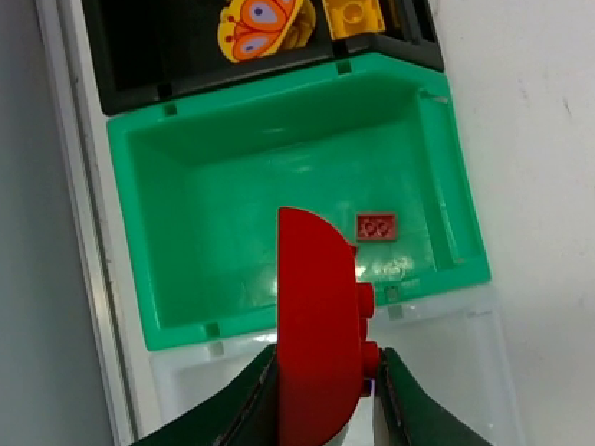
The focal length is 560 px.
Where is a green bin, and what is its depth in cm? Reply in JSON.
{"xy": [184, 186], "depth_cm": 34.7}
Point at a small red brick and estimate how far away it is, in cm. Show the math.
Position in the image: (377, 226)
Edge pixels: (357, 227), (395, 227)
Size in pixels = 395 - 357 = 38 px
Real size: about 2.4 cm
Distance = focal length * real size / size in pixels = 560 * 2.4 / 38 = 35.4 cm
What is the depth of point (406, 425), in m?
0.091
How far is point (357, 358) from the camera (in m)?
0.131
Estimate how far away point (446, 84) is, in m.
0.314
